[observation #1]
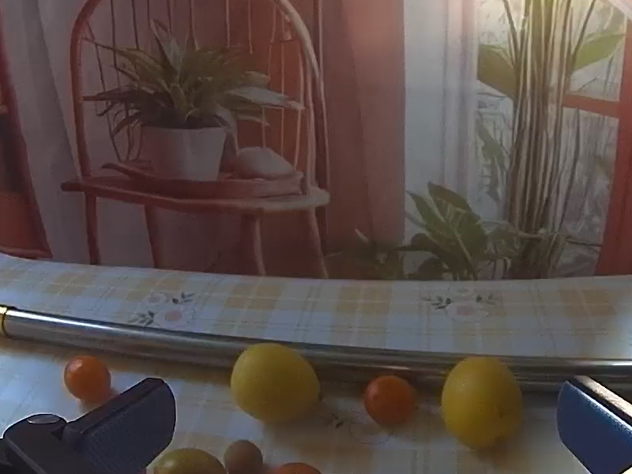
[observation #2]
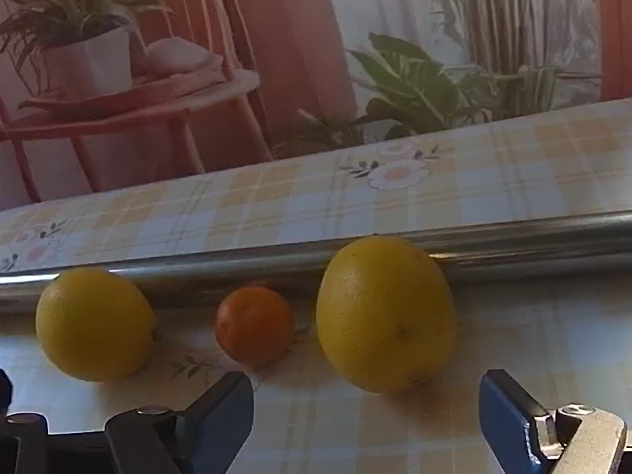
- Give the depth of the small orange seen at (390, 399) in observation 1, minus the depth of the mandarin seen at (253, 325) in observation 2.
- 14.5 cm
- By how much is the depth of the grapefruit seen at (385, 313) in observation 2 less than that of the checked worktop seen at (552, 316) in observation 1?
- 30.4 cm
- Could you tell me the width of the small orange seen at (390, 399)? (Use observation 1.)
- 3.7 cm
